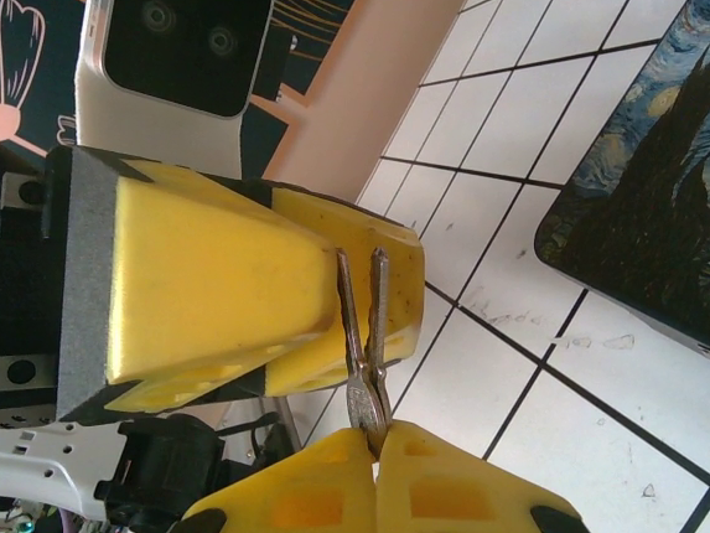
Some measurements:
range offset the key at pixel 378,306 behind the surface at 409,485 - 2.6 centimeters
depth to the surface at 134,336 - 7.7 centimeters
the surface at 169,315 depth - 7.7 centimeters
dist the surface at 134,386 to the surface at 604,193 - 16.0 centimeters
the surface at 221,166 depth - 14.1 centimeters
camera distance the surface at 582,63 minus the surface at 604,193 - 17.5 centimeters
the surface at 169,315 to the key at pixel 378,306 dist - 3.8 centimeters
